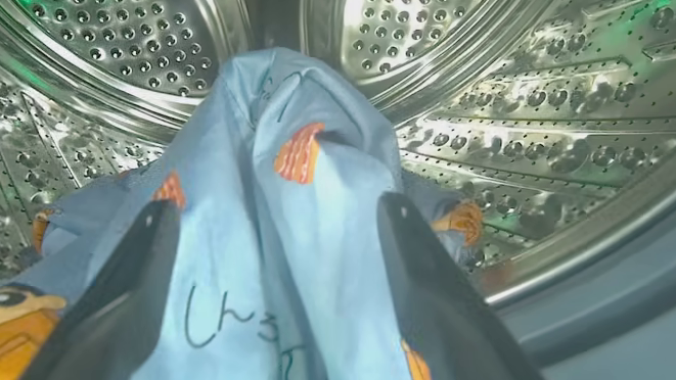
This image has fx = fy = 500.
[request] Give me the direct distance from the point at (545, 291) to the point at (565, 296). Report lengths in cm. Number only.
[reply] 0.9
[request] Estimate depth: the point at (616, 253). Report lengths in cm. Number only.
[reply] 19.5
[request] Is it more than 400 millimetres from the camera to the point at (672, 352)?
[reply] no
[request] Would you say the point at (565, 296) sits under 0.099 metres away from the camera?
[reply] no
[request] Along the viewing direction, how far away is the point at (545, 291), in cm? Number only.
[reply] 20.9
